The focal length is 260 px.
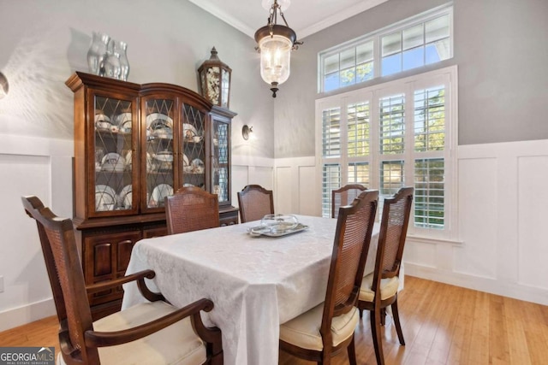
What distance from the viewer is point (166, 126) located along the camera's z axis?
101 inches

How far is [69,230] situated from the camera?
2.58 ft

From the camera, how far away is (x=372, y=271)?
1.73m

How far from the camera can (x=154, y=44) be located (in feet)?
9.15

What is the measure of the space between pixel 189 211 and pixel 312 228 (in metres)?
0.93

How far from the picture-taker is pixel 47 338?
6.09 feet

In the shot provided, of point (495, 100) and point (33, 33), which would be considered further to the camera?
point (495, 100)

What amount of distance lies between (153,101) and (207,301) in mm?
2045

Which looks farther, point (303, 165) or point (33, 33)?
point (303, 165)

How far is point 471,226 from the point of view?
2631 millimetres

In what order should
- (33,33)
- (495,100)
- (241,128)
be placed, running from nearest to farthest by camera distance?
(33,33) → (495,100) → (241,128)

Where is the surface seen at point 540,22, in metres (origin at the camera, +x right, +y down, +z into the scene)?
(2.31, -1.39, 2.29)

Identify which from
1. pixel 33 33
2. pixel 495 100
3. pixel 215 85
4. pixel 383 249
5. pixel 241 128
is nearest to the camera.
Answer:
pixel 383 249

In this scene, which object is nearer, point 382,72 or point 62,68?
point 62,68

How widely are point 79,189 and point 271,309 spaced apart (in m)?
2.07

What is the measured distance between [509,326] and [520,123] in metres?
1.73

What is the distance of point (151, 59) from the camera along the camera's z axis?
2.77 meters

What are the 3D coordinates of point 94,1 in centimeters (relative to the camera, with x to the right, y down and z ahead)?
(-161, -163, 237)

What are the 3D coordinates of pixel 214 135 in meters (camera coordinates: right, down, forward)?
(-0.69, -0.54, 3.05)

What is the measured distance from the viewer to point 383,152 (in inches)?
124

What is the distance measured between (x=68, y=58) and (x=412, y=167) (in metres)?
3.46

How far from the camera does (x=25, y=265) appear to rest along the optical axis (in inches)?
80.7

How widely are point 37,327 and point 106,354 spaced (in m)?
1.61
